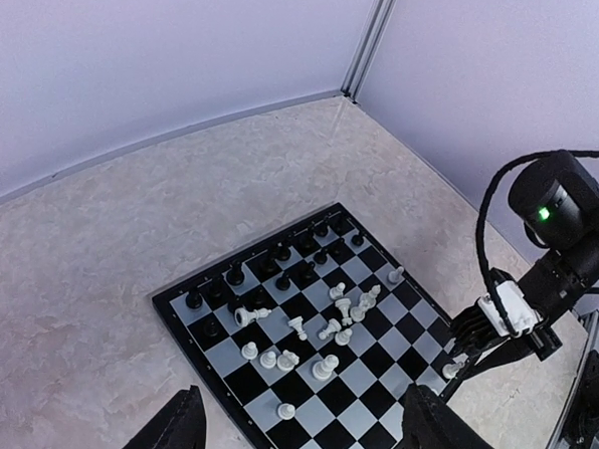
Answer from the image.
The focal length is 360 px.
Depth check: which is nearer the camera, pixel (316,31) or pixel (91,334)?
pixel (91,334)
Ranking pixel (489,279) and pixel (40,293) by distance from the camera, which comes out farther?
pixel (40,293)
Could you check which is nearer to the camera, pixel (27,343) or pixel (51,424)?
pixel (51,424)
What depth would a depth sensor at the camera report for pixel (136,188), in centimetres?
44.2
